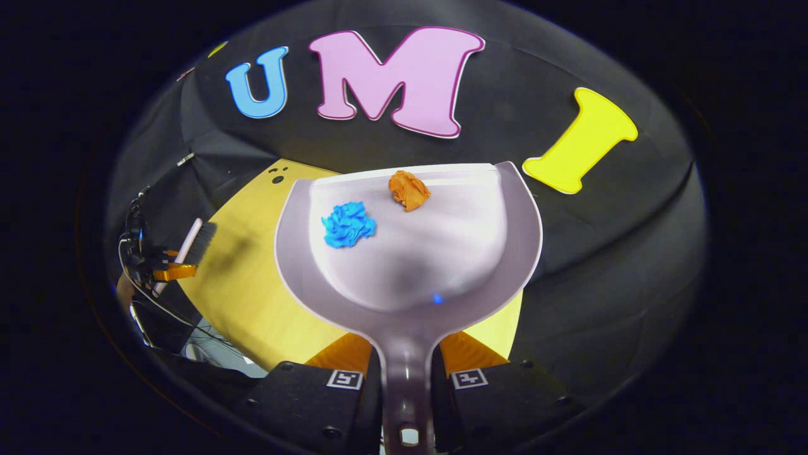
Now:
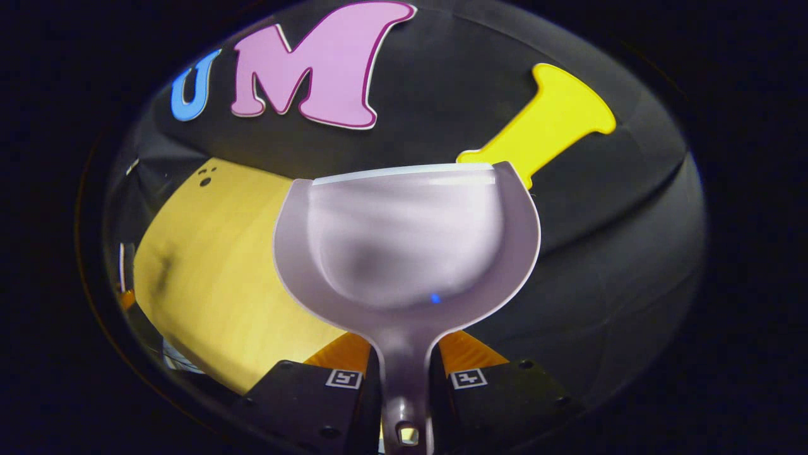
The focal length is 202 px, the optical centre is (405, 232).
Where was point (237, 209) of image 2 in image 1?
hidden
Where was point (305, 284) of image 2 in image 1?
moved
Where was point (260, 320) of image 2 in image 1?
hidden
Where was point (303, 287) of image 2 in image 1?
moved
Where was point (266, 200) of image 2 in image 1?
hidden
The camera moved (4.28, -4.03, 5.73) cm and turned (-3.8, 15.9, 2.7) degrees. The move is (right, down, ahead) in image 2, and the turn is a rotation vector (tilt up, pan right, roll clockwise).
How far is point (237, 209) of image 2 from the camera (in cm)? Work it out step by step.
In image 1: hidden, so can't triangulate
Depth ≈ 46.5 cm
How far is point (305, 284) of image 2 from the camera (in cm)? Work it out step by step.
In image 1: it moved, so can't triangulate
Depth ≈ 13.3 cm
